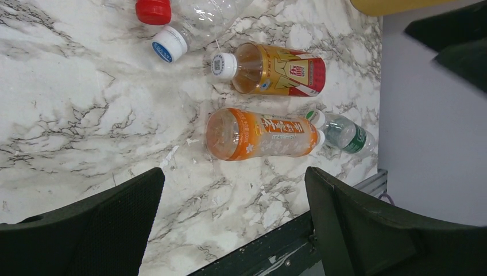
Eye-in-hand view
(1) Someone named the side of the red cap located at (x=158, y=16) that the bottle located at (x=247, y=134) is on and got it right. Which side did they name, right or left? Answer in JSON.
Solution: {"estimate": "right"}
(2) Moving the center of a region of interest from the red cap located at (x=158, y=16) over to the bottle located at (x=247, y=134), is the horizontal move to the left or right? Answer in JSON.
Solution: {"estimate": "right"}
